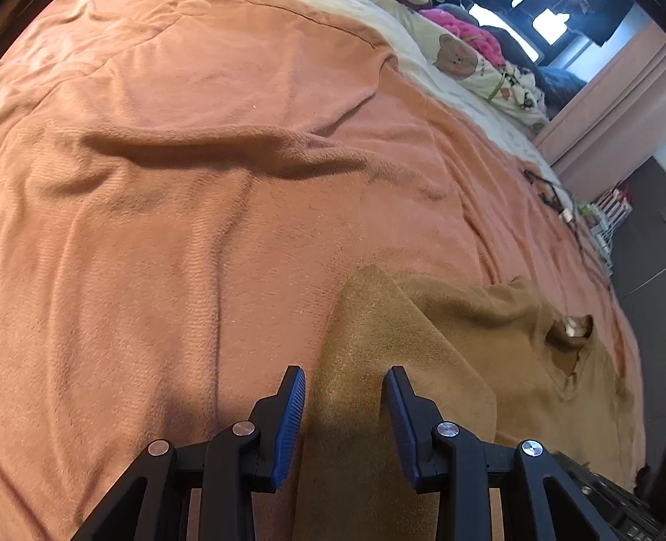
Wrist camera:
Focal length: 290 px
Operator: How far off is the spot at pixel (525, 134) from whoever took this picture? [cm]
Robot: 101.8 centimetres
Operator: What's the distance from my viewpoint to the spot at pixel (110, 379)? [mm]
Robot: 79 millimetres
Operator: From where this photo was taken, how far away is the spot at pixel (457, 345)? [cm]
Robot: 15.6 centimetres
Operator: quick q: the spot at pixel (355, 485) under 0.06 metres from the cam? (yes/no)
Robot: no
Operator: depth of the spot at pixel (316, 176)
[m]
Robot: 0.171 metres
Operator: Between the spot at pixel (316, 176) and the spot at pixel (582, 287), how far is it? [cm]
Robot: 40.4 centimetres
